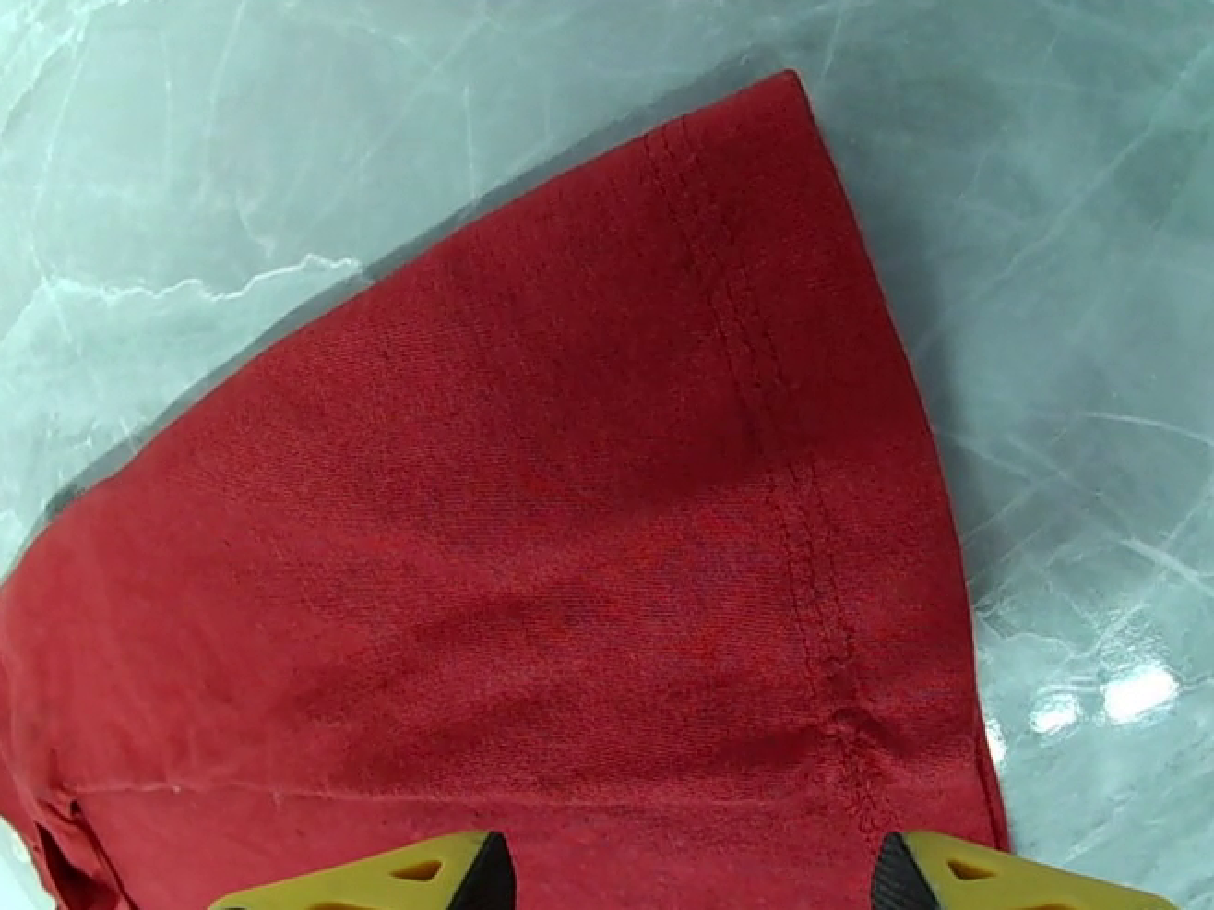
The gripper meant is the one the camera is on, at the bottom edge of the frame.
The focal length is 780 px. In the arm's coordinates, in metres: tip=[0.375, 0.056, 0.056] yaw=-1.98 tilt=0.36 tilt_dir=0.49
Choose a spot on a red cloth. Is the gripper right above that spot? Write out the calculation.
Red cloth: pixel (563, 550)
Spot straight below the gripper: (772, 712)
Gap right in the picture ≈ -0.036 m
Gap up in the picture ≈ 0.027 m
Picture right, in the arm's axes = (cos(yaw), sin(yaw)) = (cos(-1.98), sin(-1.98)) = (-0.398, -0.917)
Picture up, in the arm's axes = (-sin(yaw), cos(yaw)) = (0.917, -0.398)
Move = gap right × picture right + gap up × picture up = -0.036 × (-0.398, -0.917) + 0.027 × (0.917, -0.398) = (0.039, 0.022) m
Target = tip + move = (0.375, 0.056) + (0.039, 0.022) = (0.414, 0.078) m
Distance to move = √(0.039² + 0.022²) = 0.045 m
Lined up (within 0.02 m)? 0.045 ≥ 0.02, so no
